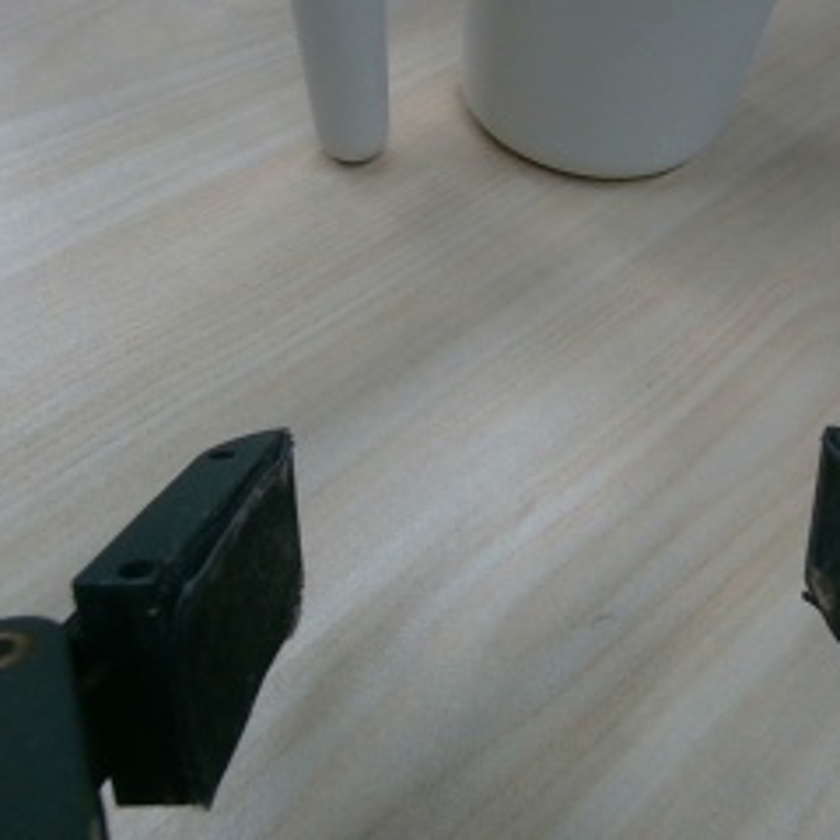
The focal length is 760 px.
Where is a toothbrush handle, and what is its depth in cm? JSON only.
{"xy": [344, 78], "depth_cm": 16.3}
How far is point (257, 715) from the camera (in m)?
0.12
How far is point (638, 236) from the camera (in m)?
0.18
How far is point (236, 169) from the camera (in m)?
0.18
